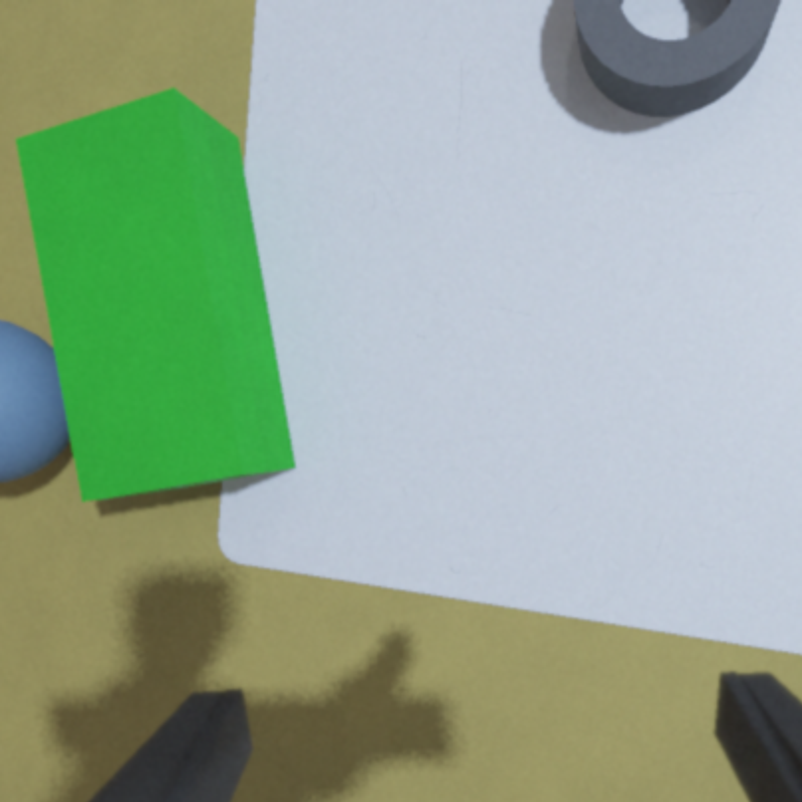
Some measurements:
The along-axis distance from the fingertips to the block works out to one hundred forty-four millimetres.
The approach depth from the fingertips to the surface at 308,638 is about one hundred forty-two millimetres.
Projected onto the approach axis, the distance from the fingertips to the surface at 681,721 comes to one hundred ten millimetres.
